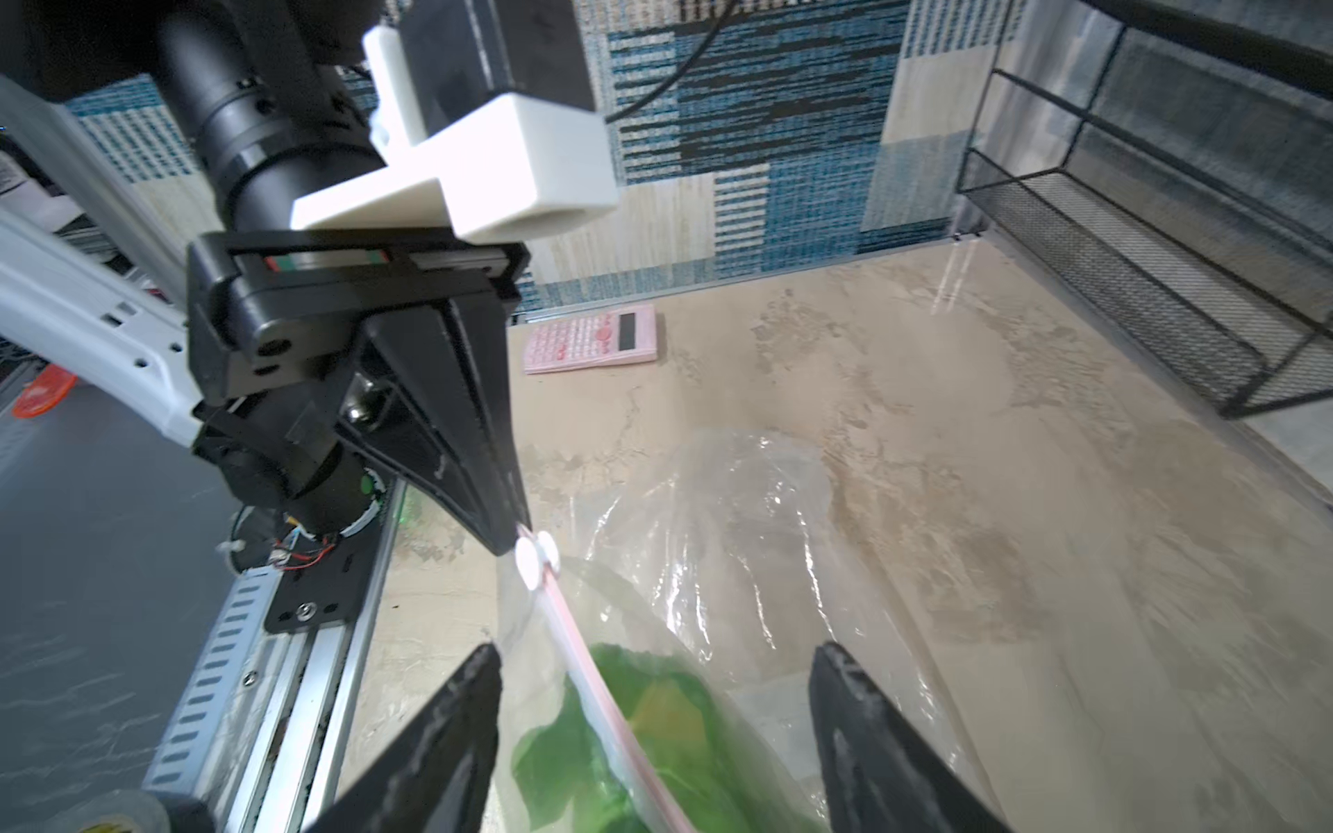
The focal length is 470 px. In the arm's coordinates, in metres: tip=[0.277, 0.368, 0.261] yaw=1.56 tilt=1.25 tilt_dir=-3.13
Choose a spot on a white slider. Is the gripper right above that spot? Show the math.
White slider: at (534, 559)
Where the gripper would land: (692, 830)
Error right in the picture ≈ -0.044 m
Error up in the picture ≈ 0.045 m
Picture right, in the arm's axes = (cos(yaw), sin(yaw)) = (cos(1.56), sin(1.56)) = (0.011, 1.000)
Picture up, in the arm's axes = (-sin(yaw), cos(yaw)) = (-1.000, 0.011)
Move = error right × picture right + error up × picture up = -0.044 × (0.011, 1.000) + 0.045 × (-1.000, 0.011) = (-0.045, -0.044) m
Goal = tip + move = (0.277, 0.368) + (-0.045, -0.044) = (0.232, 0.324) m
Length of the move = √((-0.045)² + (-0.044)²) = 0.063 m
Lined up (within 0.02 m)? 0.063 ≥ 0.02, so no
